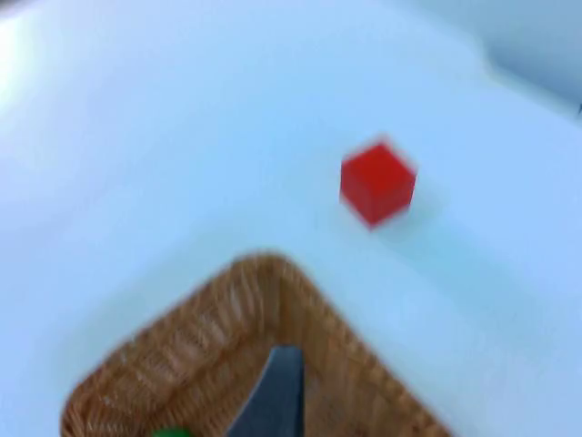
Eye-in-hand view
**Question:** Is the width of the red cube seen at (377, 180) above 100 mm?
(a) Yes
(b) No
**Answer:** (b)

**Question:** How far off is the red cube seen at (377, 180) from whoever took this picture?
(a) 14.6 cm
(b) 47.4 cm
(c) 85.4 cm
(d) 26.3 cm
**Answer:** (b)

